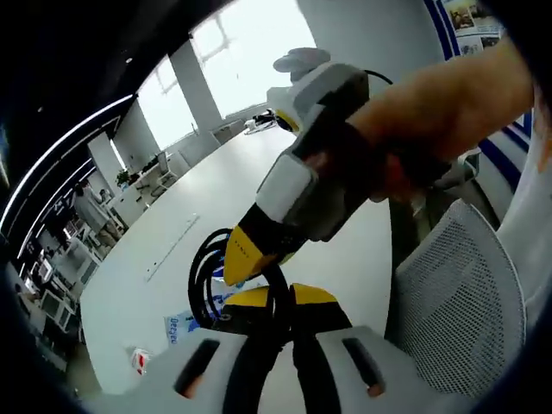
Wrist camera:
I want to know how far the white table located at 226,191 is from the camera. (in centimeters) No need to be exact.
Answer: 66 centimeters
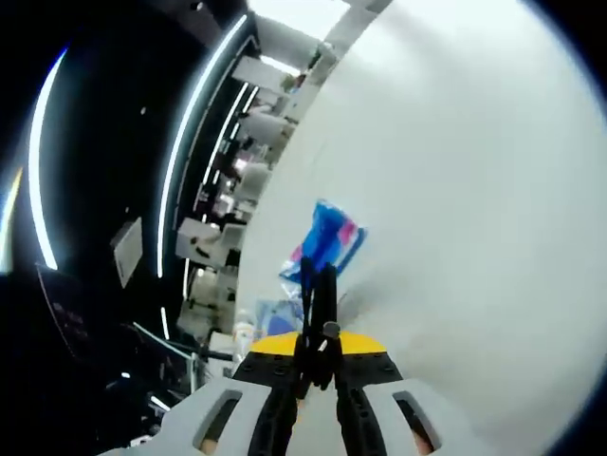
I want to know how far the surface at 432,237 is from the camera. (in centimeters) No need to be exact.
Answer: 13 centimeters
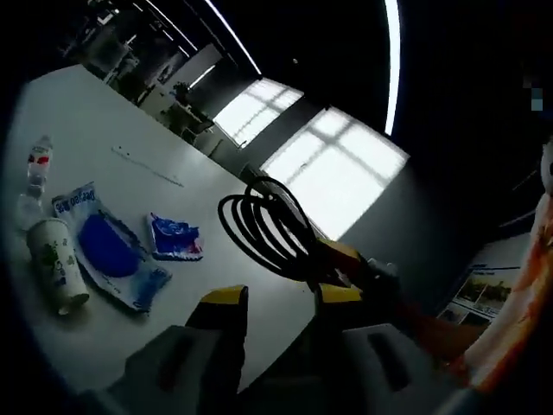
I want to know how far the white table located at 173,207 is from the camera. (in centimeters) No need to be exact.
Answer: 42 centimeters
